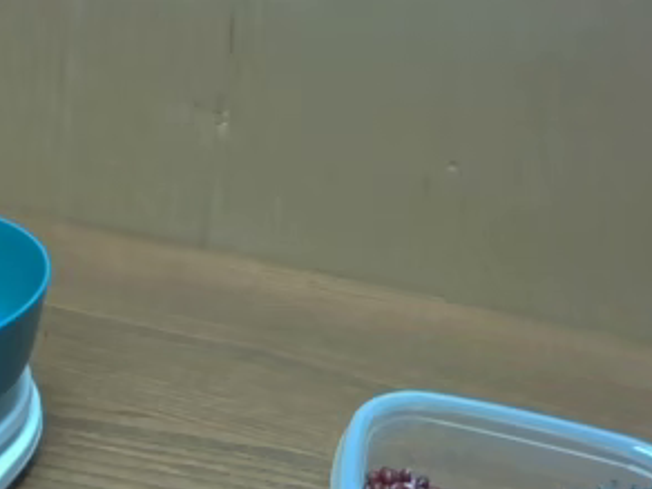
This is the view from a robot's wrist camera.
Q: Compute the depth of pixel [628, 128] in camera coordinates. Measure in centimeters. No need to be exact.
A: 58 cm.
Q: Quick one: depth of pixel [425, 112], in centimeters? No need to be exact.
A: 59 cm.
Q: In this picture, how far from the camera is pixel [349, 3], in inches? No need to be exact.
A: 22 in.
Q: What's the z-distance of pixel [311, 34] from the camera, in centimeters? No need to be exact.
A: 58 cm.
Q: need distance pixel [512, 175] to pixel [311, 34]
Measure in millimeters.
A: 193 mm.
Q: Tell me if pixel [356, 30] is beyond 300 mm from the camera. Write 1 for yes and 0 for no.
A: 1
